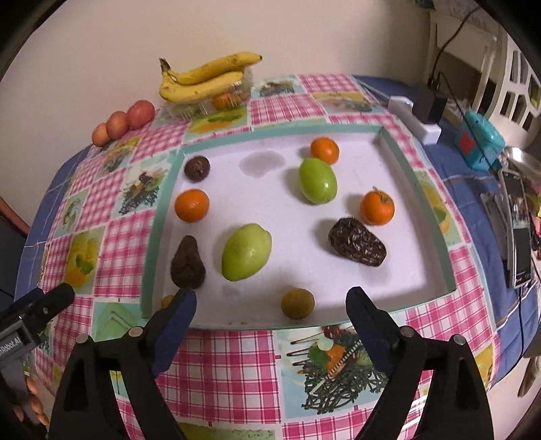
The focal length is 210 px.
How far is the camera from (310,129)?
0.809 ft

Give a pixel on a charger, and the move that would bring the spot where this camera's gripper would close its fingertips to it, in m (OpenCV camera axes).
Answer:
(416,111), offset (0.247, -0.241, 0.111)

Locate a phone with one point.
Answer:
(519, 234)

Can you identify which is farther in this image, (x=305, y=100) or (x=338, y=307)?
(x=305, y=100)

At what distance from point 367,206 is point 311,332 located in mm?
126

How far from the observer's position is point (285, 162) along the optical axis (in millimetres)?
251

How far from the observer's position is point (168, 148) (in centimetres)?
31.0

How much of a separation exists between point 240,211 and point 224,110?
253mm

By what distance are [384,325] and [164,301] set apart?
7.23 inches

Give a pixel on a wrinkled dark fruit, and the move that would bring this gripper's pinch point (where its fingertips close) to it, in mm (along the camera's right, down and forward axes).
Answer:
(357, 242), offset (71, -28, 31)

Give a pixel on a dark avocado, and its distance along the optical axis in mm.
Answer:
(188, 264), 175 mm

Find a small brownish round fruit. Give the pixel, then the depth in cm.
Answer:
(297, 303), 15.5 cm

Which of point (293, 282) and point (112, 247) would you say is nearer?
point (293, 282)

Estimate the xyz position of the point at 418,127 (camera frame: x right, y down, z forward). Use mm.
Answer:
(249, -175, 246)

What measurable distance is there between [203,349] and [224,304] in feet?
0.160

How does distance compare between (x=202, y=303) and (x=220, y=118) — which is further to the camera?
(x=220, y=118)

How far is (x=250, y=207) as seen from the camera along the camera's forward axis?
22.6 centimetres

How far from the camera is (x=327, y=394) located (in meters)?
0.127

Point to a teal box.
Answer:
(480, 141)

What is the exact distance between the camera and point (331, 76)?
385 millimetres

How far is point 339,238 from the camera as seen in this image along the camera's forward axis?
0.167 metres

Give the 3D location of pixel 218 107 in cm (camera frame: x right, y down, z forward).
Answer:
(-9.9, -24.3, 34.2)

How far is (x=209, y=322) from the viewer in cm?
17.3
